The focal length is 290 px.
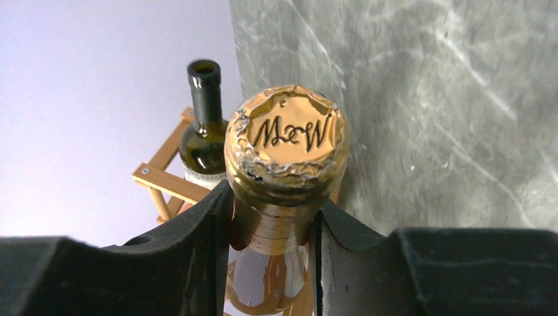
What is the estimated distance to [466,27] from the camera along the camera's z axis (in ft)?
0.630

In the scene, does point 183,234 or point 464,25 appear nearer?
point 183,234

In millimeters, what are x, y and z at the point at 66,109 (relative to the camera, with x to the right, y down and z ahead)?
(-421, -91, 546)

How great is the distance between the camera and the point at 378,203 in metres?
0.330

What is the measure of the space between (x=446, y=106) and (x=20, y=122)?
2.249 ft

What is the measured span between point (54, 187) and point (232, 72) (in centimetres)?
44.7

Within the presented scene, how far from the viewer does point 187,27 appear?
58.3cm

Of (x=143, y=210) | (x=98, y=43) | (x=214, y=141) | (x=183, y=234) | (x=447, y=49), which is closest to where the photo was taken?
(x=183, y=234)

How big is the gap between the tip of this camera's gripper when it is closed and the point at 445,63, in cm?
16.6

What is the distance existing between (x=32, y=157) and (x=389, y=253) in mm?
719

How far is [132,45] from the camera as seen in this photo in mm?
553

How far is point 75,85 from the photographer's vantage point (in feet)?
1.766

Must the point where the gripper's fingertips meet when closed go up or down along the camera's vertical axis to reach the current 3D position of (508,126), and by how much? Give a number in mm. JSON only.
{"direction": "up", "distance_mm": 38}

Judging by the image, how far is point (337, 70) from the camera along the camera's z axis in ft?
1.088

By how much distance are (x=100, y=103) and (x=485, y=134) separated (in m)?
0.635

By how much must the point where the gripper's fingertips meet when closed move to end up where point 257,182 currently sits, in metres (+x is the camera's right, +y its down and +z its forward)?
(-0.002, -0.011, -0.068)

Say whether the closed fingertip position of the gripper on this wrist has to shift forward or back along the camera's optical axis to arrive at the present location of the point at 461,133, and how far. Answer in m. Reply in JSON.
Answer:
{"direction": "forward", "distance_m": 0.066}

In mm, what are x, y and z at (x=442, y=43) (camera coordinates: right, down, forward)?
(117, -84, 210)

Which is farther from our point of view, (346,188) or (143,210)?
(143,210)

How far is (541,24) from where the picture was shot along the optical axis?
157mm

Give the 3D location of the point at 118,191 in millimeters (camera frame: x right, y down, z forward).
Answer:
(-376, 79, 644)

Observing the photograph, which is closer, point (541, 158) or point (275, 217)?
point (275, 217)

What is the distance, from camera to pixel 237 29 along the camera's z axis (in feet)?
1.955

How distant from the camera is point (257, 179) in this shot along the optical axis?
8.1 centimetres

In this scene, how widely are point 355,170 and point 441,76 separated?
160 mm

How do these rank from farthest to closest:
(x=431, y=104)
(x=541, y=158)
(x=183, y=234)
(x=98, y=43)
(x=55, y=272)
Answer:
(x=98, y=43), (x=431, y=104), (x=541, y=158), (x=183, y=234), (x=55, y=272)

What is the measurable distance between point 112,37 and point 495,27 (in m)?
0.599
